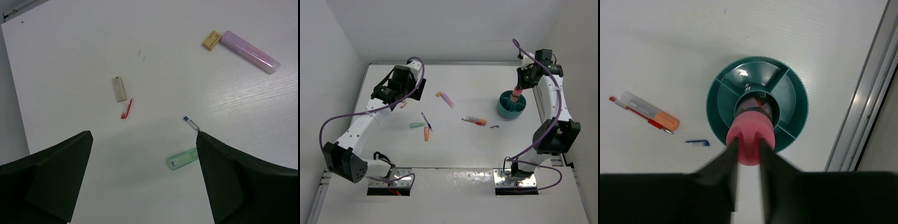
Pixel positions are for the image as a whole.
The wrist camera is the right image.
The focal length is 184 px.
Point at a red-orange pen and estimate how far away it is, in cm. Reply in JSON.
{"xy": [646, 112], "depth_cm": 36.2}
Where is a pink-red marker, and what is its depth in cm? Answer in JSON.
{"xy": [750, 128], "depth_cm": 14.1}
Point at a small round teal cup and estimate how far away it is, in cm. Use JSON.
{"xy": [712, 100], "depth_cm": 27.8}
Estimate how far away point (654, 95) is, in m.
0.357
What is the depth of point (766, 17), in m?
0.324
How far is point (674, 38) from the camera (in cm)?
33.2
